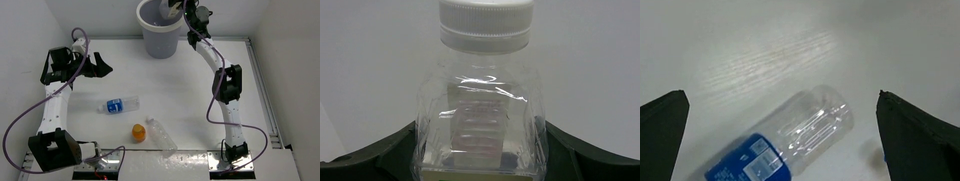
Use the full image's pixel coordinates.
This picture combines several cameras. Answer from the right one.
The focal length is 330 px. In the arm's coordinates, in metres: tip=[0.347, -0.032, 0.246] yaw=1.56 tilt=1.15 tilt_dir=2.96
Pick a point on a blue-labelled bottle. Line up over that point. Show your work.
Blue-labelled bottle: at (774, 164)
Spot straight below the gripper: (712, 124)
Offset right in the picture ≈ 0.052 m
Offset up in the picture ≈ -0.039 m
Picture right, in the arm's axes = (cos(yaw), sin(yaw)) = (cos(1.56), sin(1.56)) = (0.011, 1.000)
Picture up, in the arm's axes = (-sin(yaw), cos(yaw)) = (-1.000, 0.011)
Move = offset right × picture right + offset up × picture up = 0.052 × (0.011, 1.000) + (-0.039) × (-1.000, 0.011) = (0.040, 0.052) m
Goal = tip + move = (0.347, -0.032) + (0.040, 0.052) = (0.387, 0.020) m
Length of the move = √(0.040² + 0.052²) = 0.066 m
Lined up to begin with (within 0.02 m)? 0.066 ≥ 0.02, so no
